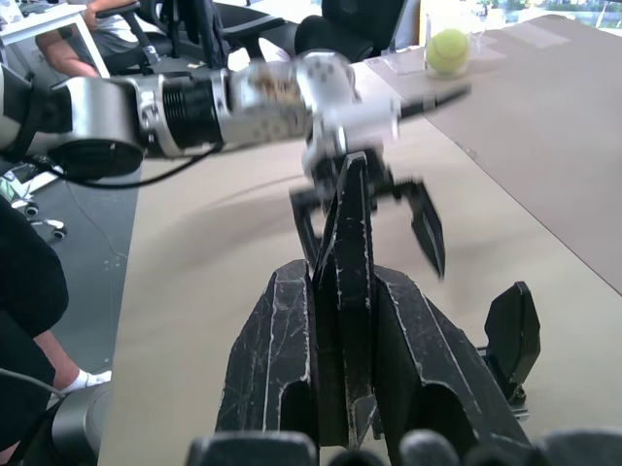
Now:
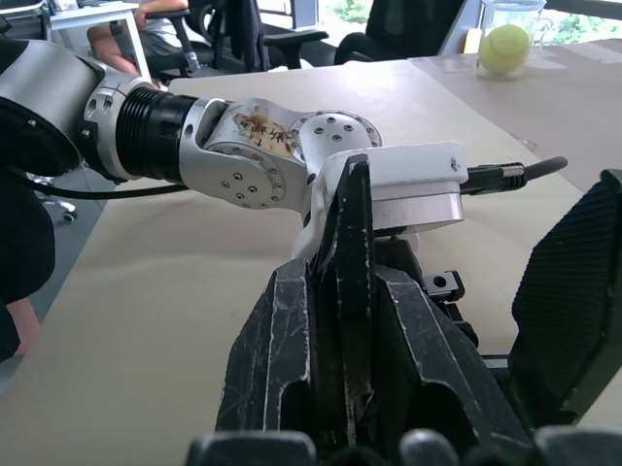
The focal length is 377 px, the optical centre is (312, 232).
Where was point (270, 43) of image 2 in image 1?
[229, 35]
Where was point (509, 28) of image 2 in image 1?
[450, 32]
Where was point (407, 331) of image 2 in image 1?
on the gripper
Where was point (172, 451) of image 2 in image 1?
hidden
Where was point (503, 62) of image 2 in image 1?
[448, 63]
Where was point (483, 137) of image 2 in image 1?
[433, 149]
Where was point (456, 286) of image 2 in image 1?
hidden
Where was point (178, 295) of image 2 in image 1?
[207, 338]
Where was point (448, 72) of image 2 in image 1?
[400, 74]
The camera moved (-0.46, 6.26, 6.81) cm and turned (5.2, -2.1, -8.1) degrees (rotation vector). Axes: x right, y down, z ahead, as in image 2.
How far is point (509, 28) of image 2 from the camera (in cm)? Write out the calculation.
Match in image 1: (450, 32)
Lens distortion: small
Without the rotation = (450, 32) rotated by (-5.2, 2.1, 8.1) degrees = (484, 93)
Shift in y = 93 - 28 = 65 px
Pixels from centre = 93 - 232 = -139 px
Depth = (focal length × move down - pixels from centre × move ahead) / shift = (377 × 6.26 - (-139) × 6.81) / 65 = (2360.02 - (-946.59)) / 65 = 3306.61 / 65 = 50.9 cm
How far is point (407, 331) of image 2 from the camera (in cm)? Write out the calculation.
Match in image 1: it moves with the camera, so can't triangulate
Estimated depth ≈ 6.3 cm
